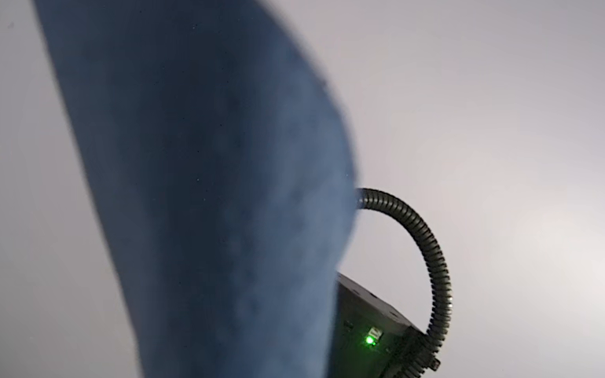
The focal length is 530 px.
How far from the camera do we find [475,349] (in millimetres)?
716

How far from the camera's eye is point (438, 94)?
2.367 ft

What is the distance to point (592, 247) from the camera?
0.739 metres

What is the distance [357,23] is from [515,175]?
0.915 ft

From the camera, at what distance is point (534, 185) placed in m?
0.733

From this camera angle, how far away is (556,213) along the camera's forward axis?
2.411 ft

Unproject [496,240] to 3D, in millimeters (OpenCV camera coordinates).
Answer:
(251, 65, 724)

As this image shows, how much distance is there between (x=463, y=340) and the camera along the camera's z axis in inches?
28.12

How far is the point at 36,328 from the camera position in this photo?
0.641 meters

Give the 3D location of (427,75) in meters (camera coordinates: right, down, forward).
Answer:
(0.158, -0.135, 0.721)

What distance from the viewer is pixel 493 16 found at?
0.735 meters

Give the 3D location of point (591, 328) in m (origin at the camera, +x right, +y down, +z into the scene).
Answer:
(0.379, 0.175, 0.735)

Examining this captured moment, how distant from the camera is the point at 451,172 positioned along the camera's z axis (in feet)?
2.361

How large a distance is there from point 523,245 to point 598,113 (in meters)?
0.190
